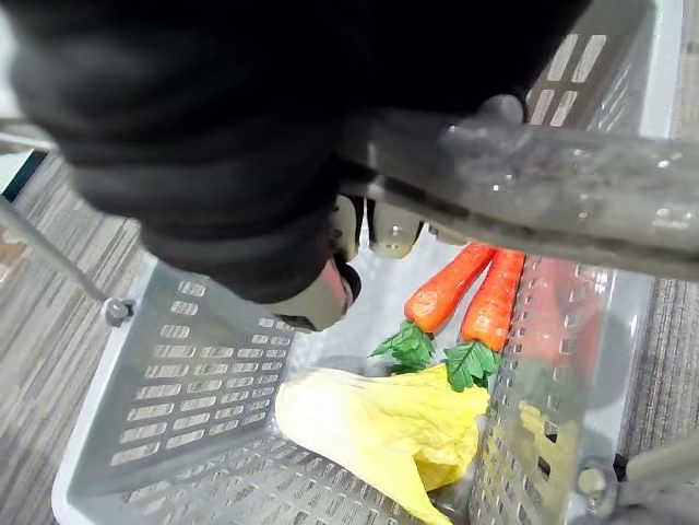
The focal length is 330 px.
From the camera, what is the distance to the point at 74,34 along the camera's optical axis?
1.40 inches

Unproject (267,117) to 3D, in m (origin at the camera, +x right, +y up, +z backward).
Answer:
(-0.011, 0.023, -0.047)

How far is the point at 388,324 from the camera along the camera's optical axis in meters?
0.370

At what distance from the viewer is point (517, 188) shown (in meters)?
0.052

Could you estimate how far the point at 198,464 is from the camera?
25.4cm

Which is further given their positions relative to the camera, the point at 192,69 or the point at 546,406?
the point at 546,406

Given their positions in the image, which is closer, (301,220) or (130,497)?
(301,220)

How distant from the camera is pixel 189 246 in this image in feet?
0.198

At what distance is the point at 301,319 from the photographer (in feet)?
0.325

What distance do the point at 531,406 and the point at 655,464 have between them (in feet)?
0.166

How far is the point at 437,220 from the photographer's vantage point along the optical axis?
0.062 metres

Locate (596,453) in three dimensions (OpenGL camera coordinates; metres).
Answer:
(0.105, -0.073, -0.134)

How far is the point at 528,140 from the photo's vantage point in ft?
0.165

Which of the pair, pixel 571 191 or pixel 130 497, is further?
pixel 130 497

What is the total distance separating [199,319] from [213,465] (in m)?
0.117

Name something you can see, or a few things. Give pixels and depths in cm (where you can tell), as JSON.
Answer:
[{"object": "yellow cabbage", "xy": [381, 428]}, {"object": "basket", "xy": [164, 395], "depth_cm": 23.3}]

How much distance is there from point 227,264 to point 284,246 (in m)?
0.011
